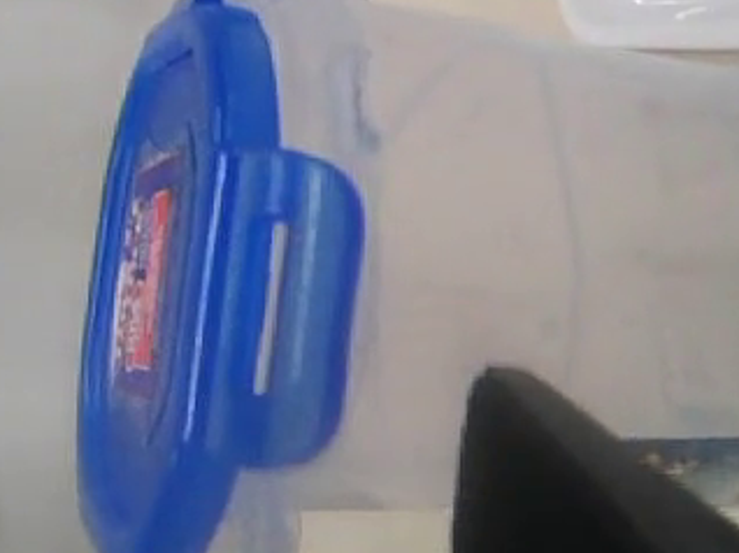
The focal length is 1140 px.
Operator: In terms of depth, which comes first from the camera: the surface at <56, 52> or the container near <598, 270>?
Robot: the container near <598, 270>
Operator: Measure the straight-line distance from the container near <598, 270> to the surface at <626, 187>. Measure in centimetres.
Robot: 1.3 centimetres
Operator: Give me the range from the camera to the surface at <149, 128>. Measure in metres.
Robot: 0.172 metres
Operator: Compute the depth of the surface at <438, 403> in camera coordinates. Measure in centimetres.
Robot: 14.8 centimetres
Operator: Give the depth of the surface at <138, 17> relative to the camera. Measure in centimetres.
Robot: 55.9 centimetres
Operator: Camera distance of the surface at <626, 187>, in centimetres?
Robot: 15.9 centimetres
